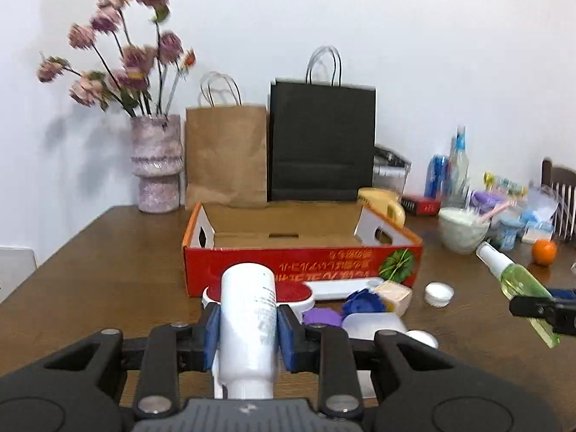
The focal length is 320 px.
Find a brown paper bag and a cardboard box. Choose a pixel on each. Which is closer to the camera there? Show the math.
Brown paper bag: at (224, 138), depth ≈ 77.1 cm
Cardboard box: at (326, 249), depth ≈ 40.1 cm
Compare the depths: 40.1 < 77.1
Closer: cardboard box
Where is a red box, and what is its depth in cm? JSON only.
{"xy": [414, 204], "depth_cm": 80.5}
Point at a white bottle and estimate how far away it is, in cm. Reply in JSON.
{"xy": [247, 347], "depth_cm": 12.5}
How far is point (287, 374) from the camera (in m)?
0.282
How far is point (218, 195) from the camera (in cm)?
79.8
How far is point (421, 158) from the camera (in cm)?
85.5
